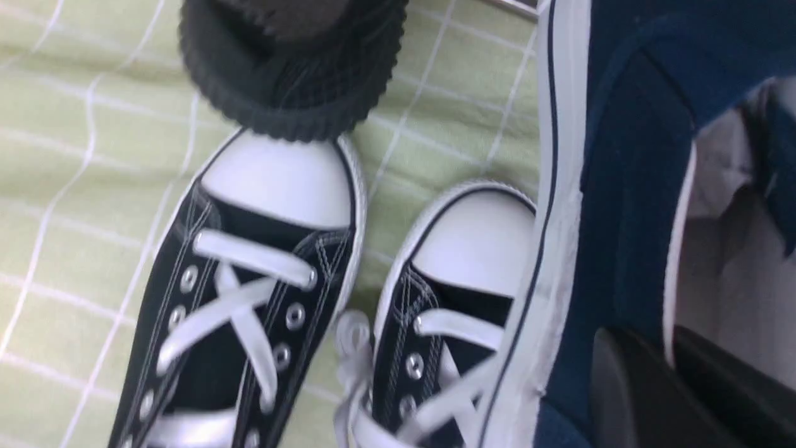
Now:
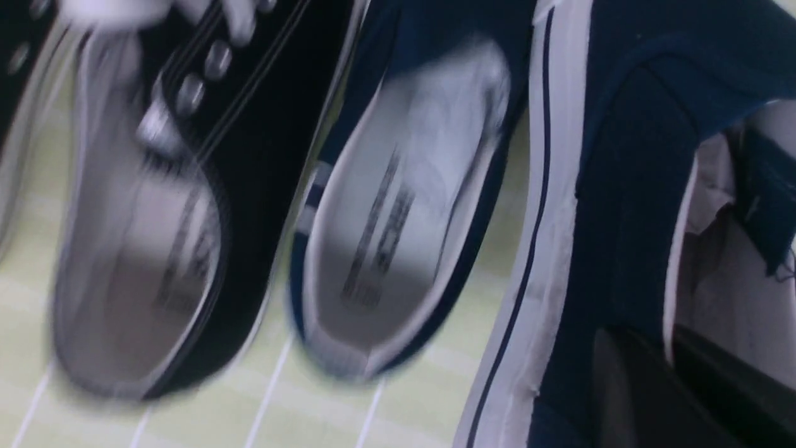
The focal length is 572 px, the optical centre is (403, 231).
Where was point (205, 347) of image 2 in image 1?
out of view
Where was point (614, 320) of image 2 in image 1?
on the gripper
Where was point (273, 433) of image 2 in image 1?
out of view
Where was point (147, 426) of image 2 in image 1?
out of view
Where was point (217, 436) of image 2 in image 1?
out of view
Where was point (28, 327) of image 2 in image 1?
out of view
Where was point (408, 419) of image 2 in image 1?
out of view
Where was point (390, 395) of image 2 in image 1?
out of view
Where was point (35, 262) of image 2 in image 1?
out of view
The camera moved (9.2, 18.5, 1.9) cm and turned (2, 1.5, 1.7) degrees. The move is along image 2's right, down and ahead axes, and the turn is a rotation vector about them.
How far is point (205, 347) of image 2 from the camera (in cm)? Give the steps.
In image 1: out of view, so can't triangulate
Estimated depth ≈ 21.5 cm
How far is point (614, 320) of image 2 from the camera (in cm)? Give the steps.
In image 1: it moves with the camera, so can't triangulate
Estimated depth ≈ 11.5 cm
